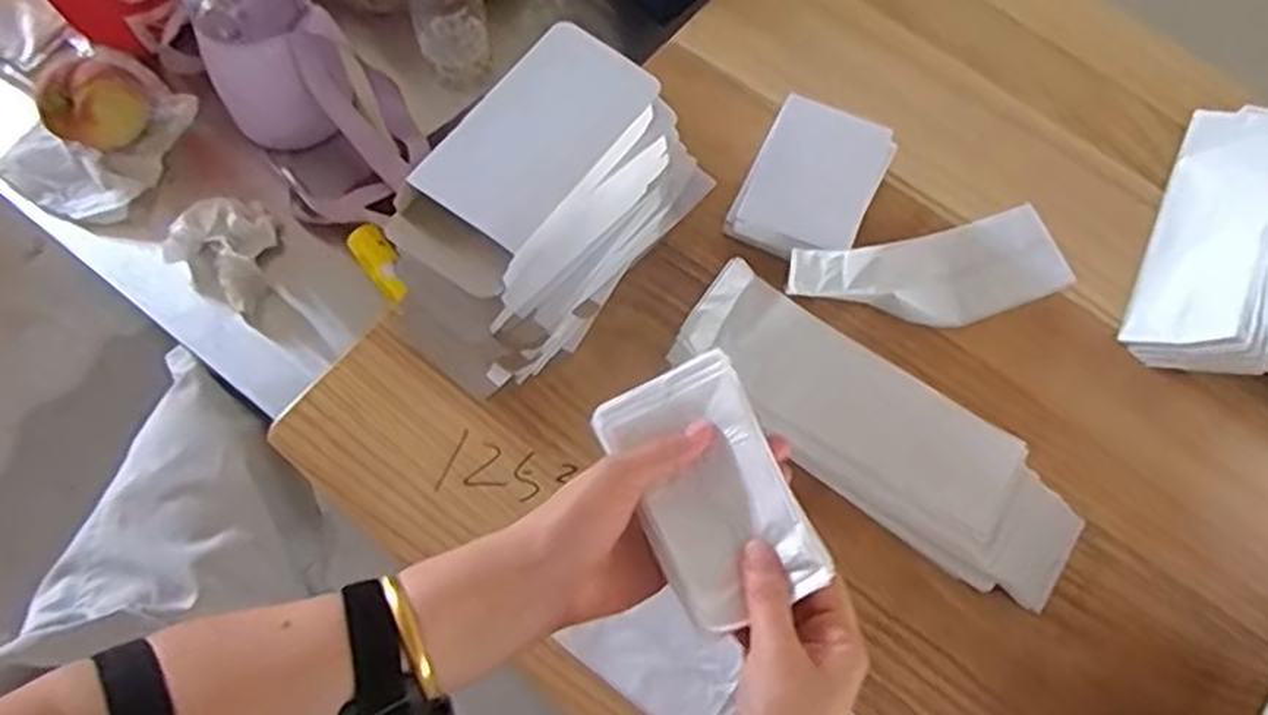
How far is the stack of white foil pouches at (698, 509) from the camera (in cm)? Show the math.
Edge pixels: (678, 365), (795, 603)
Actual size ≈ 14.1 cm
Size in pixels = √((795 - 678)² + (603 - 365)²) = 265 px
Focal length ≈ 850 px
Depth = focal length × actual size / size in pixels = 850 × 14.1 / 265 = 45.2 cm
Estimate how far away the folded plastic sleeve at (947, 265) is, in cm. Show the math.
Edge pixels: (788, 294), (1055, 242)
Actual size ≈ 20.6 cm
Size in pixels = √((1055 - 788)² + (294 - 242)²) = 272 px
Depth = focal length × actual size / size in pixels = 850 × 20.6 / 272 = 64.4 cm
